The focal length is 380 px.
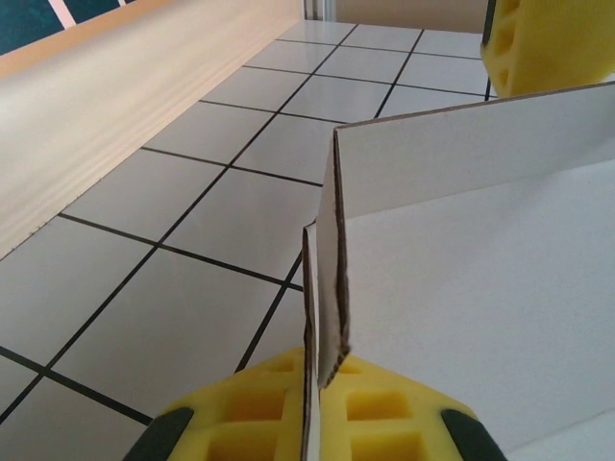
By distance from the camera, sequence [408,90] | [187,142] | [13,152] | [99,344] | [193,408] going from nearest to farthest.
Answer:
1. [193,408]
2. [99,344]
3. [13,152]
4. [187,142]
5. [408,90]

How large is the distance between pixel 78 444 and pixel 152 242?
132mm

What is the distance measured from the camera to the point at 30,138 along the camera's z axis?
0.872ft

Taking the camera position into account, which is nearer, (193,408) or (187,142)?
(193,408)

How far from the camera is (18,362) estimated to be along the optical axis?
0.689ft

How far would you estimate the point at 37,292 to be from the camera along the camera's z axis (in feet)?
0.800

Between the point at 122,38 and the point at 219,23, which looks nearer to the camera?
the point at 122,38

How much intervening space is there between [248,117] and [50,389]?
290mm

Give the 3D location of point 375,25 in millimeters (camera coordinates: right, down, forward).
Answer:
(113, -336, 611)

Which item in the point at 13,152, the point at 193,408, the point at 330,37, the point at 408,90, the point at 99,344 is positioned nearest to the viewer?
the point at 193,408

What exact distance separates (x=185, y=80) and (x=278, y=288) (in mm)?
276

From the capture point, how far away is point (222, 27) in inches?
17.08

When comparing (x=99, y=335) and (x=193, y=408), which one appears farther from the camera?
(x=99, y=335)

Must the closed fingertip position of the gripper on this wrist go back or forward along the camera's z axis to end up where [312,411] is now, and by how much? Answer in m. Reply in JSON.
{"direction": "back", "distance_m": 0.022}

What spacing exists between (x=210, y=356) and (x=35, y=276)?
5.68 inches

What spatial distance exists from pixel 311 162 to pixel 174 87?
174 mm

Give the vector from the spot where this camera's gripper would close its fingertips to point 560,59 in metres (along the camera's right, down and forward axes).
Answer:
(0.080, -0.090, 0.027)

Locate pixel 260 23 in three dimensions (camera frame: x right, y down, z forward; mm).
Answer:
(-60, -281, 508)

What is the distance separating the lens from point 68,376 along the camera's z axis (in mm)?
203

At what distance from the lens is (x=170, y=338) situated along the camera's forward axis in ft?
0.709

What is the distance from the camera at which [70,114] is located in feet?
0.947

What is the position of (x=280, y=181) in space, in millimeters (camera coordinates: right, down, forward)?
(-21, -42, 313)

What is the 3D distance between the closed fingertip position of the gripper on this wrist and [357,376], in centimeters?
2.0

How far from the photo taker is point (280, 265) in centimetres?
25.0

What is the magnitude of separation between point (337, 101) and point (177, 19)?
0.582 feet

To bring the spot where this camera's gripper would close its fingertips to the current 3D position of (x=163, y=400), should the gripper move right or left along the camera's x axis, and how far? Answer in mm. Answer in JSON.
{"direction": "left", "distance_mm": 73}

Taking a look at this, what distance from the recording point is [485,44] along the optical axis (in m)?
0.140
